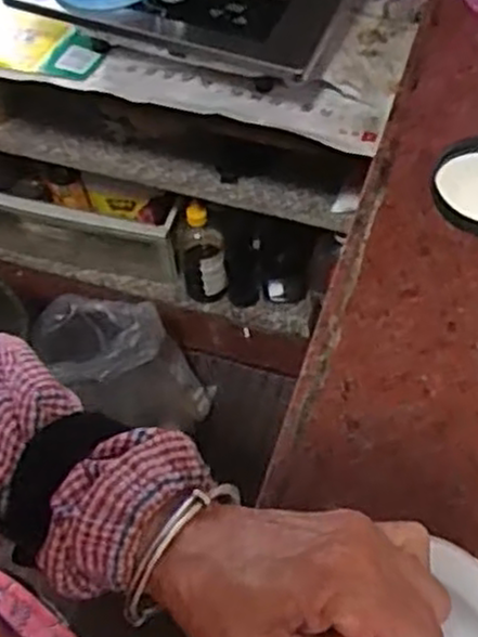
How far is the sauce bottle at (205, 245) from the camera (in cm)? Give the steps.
Edges: (195, 200), (207, 303)
True span ≈ 18.5 cm
Span in pixels = √((207 − 195)² + (303 − 200)²) = 104 px
Focal length ≈ 800 px
Distance from the camera = focal length × true span ÷ span in pixels = 800 × 18.5 ÷ 104 = 142.3 cm
